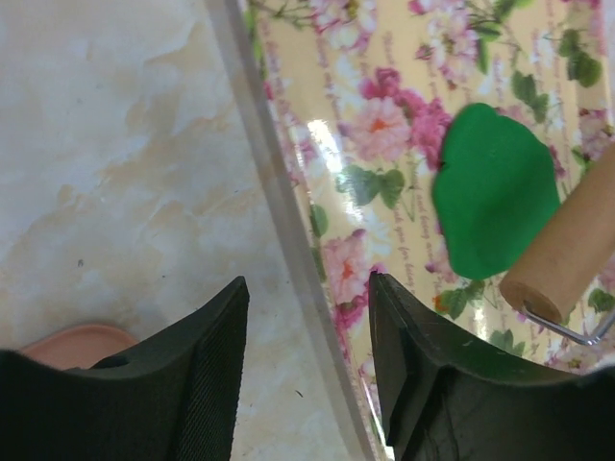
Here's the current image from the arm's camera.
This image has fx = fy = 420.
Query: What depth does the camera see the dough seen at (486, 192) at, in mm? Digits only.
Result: 225
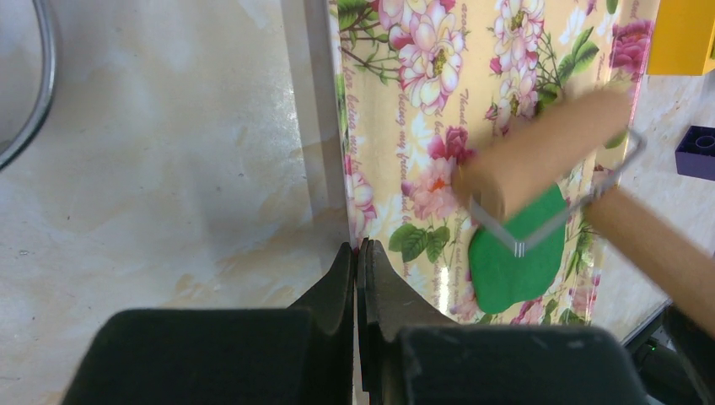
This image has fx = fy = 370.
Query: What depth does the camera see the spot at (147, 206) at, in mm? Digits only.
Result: 108
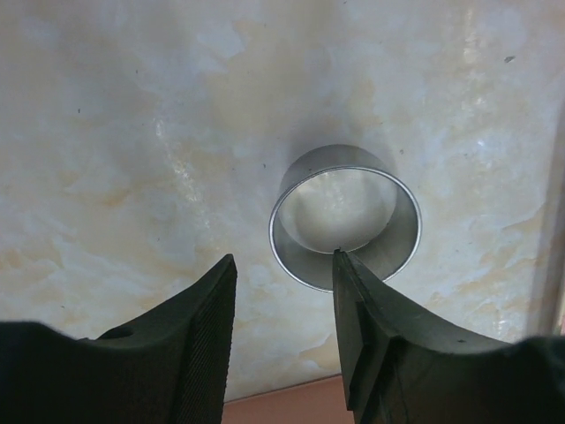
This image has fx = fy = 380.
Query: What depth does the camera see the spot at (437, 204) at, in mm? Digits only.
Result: 208
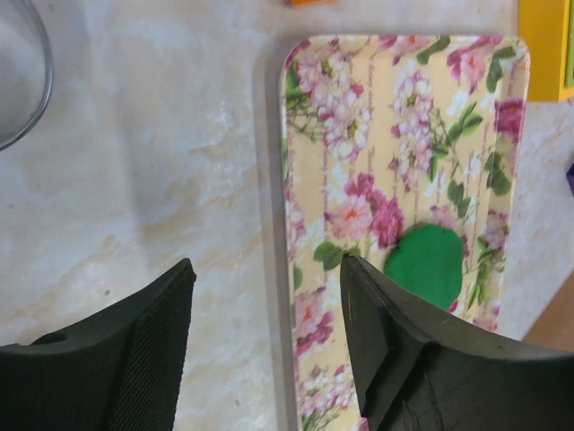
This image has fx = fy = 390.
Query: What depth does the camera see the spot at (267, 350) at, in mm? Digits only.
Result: 241
